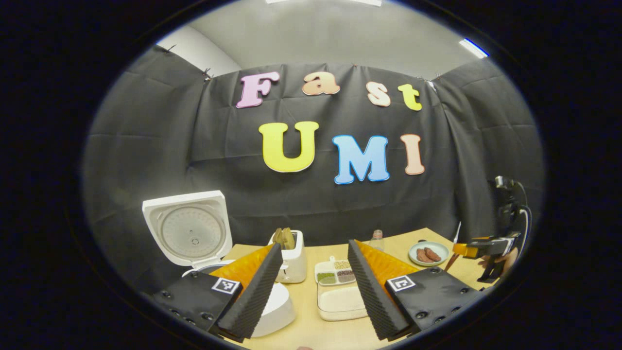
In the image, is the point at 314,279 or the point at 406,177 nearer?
the point at 314,279

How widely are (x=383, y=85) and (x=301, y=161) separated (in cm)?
91.0

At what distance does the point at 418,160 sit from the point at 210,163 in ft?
4.791

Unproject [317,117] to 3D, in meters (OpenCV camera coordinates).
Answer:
(0.029, -0.439, 0.925)

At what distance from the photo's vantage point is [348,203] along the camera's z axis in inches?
37.92

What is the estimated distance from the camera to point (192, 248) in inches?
13.12

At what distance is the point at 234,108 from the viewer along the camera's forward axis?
34.55 inches

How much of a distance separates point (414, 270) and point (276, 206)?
0.927m

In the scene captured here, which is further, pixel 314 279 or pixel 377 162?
pixel 377 162

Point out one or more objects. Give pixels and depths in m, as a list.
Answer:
- white rice cooker (187, 233): 0.320 m

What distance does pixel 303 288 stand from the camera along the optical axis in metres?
0.471

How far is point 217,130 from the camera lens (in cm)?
87.3

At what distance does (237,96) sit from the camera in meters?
0.874

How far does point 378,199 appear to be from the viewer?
0.958 m

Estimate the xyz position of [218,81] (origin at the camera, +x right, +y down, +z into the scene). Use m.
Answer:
(-0.759, -0.878, 0.841)

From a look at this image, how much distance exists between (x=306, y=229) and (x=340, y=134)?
0.735 metres

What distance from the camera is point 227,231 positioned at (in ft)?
1.440
